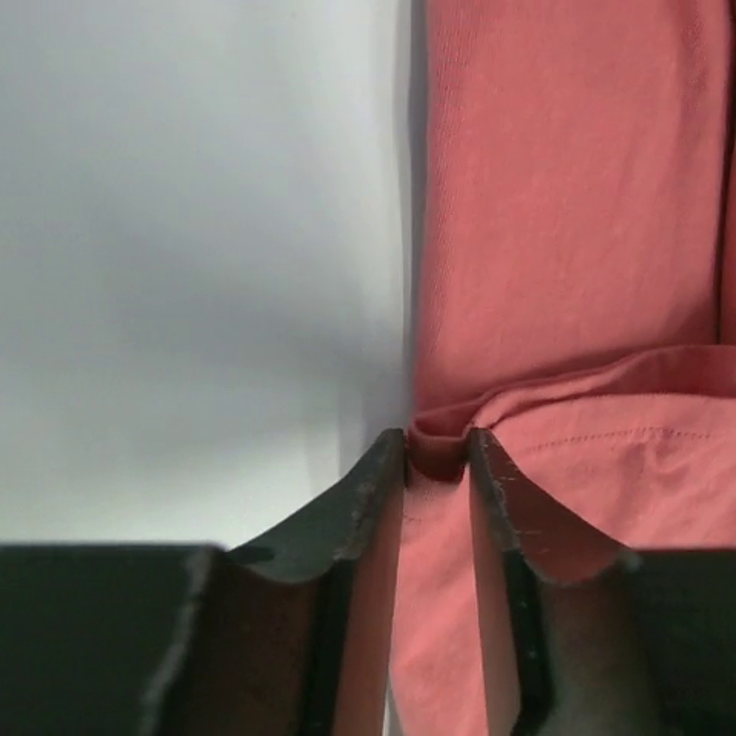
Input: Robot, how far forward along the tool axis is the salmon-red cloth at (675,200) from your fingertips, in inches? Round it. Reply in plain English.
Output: 3 in forward.
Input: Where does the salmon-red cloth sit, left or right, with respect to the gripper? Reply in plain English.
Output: Right, judging by the image.
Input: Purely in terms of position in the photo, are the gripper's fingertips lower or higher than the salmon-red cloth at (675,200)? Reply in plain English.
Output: The gripper's fingertips are lower in the photo.
